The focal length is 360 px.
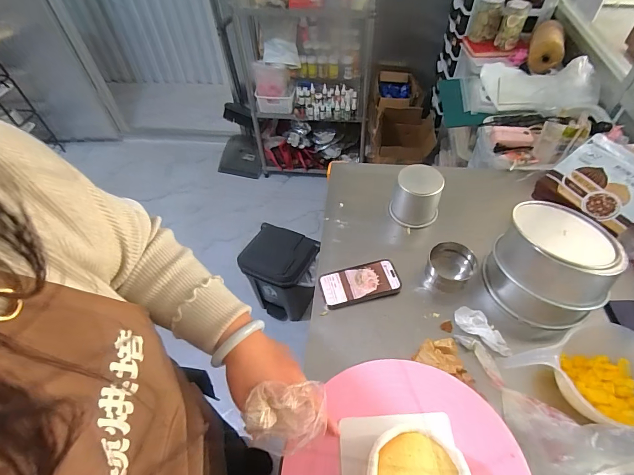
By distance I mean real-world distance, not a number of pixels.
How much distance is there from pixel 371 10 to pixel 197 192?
4.090 ft

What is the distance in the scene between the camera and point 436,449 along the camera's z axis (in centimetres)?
36.7

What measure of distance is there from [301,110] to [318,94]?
0.104 m

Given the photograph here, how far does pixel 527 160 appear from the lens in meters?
0.910

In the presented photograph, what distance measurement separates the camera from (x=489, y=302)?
0.698 metres

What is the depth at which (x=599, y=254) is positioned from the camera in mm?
586

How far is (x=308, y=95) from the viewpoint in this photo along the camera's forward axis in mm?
1607

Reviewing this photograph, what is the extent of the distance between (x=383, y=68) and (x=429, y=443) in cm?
181.3

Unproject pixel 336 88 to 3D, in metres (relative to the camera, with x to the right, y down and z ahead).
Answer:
(0.084, -0.646, 1.562)

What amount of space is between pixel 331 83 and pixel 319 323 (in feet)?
4.154

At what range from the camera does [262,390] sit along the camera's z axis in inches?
15.50

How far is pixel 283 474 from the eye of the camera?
411 millimetres

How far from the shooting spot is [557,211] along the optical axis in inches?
26.72

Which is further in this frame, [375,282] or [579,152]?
[579,152]

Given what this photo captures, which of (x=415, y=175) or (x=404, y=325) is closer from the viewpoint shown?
(x=404, y=325)

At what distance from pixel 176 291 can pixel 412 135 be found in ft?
4.828

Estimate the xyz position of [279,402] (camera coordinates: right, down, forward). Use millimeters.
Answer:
(-41, 185, 394)

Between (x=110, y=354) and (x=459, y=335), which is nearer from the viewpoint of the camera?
(x=110, y=354)

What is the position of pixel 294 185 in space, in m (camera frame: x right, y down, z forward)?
(-0.115, -0.273, 1.875)

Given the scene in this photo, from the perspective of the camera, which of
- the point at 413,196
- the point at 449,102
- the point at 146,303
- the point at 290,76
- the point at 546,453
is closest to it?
the point at 146,303

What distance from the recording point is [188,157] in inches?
84.07

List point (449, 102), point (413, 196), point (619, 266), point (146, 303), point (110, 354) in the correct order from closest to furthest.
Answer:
point (110, 354) → point (146, 303) → point (619, 266) → point (413, 196) → point (449, 102)

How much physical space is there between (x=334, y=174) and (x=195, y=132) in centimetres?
141.2
